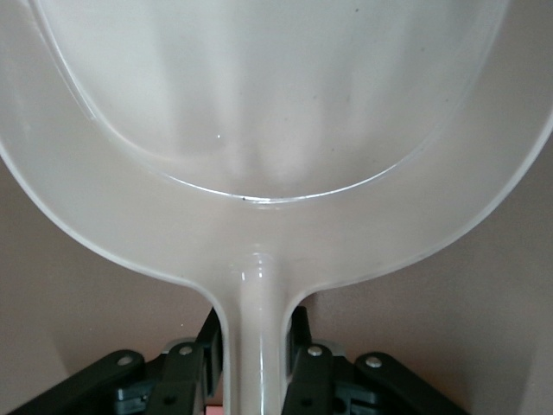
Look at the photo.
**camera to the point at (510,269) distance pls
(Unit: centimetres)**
approx. 18.9 cm

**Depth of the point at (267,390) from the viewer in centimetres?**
approx. 13.7 cm

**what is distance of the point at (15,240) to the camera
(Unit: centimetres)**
approx. 21.4 cm

